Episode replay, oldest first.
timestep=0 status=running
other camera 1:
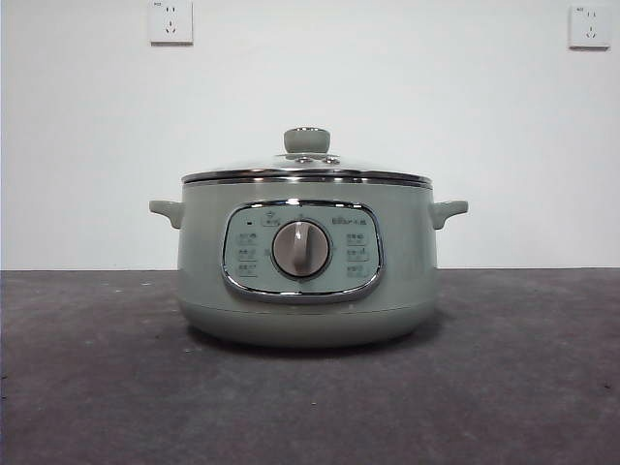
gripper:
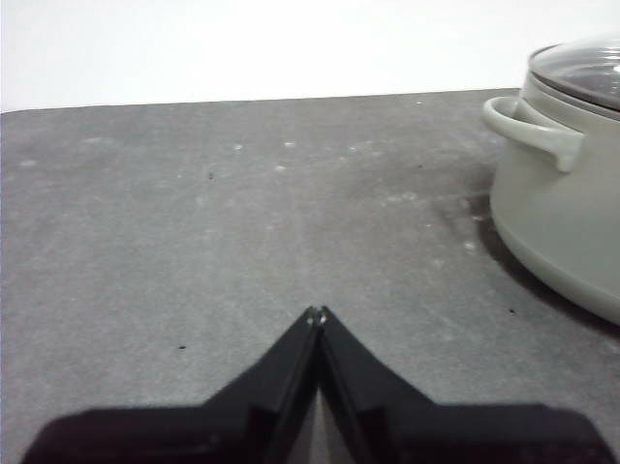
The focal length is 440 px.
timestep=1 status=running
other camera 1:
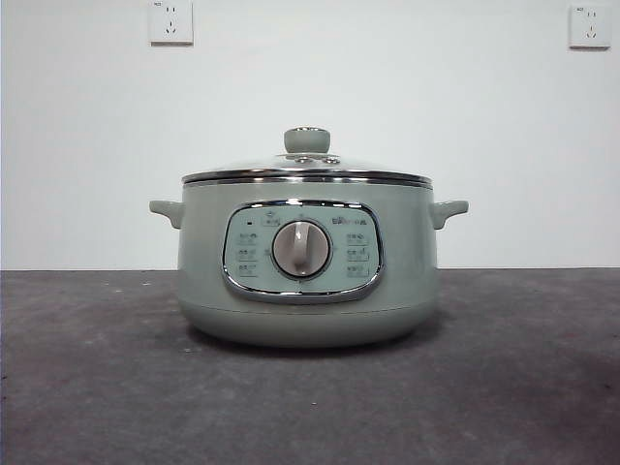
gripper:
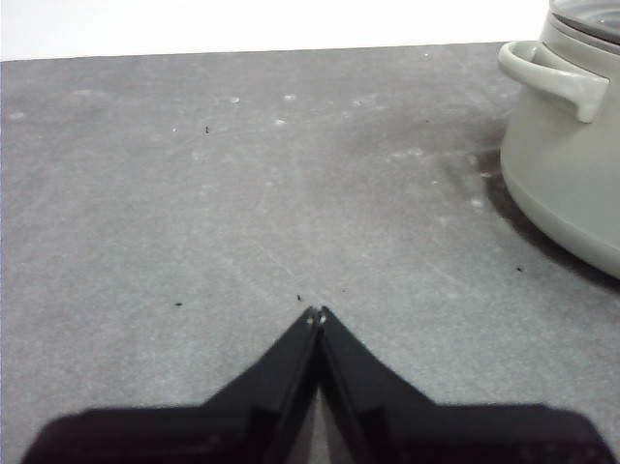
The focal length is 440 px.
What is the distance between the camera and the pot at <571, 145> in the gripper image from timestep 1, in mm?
approximately 253 millimeters
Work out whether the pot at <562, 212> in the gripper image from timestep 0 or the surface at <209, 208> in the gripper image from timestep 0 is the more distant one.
the surface at <209, 208> in the gripper image from timestep 0
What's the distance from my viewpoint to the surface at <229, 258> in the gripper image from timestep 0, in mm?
approximately 350 millimeters
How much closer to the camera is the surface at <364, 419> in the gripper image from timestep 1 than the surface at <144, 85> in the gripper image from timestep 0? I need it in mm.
619 millimeters
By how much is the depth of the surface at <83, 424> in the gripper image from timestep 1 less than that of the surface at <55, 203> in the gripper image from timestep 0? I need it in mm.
367 millimeters
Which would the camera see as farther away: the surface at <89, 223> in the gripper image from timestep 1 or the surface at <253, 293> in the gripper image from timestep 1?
the surface at <89, 223> in the gripper image from timestep 1
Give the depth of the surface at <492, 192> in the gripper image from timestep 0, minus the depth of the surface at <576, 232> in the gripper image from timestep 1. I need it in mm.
95 millimeters
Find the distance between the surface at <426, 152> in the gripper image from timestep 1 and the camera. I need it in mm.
approximately 421 millimeters
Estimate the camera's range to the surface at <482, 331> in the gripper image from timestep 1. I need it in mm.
approximately 249 millimeters
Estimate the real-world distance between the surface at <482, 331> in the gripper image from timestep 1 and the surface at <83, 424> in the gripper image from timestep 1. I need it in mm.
approximately 232 millimeters
